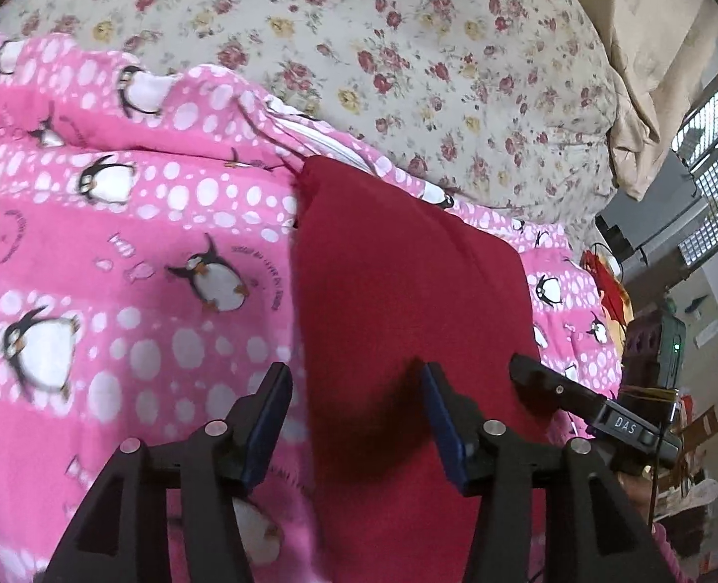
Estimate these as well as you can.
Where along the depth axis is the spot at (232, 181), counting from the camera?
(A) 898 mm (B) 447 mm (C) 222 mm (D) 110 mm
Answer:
C
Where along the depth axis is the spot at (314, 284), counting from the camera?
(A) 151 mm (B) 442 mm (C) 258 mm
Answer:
A
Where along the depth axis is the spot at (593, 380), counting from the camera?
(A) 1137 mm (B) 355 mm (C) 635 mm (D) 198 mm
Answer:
B
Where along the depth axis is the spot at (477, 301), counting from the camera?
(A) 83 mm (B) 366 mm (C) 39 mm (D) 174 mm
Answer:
D
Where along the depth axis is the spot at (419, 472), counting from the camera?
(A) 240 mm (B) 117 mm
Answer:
B
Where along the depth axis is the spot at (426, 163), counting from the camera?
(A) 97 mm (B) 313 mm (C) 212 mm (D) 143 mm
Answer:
B
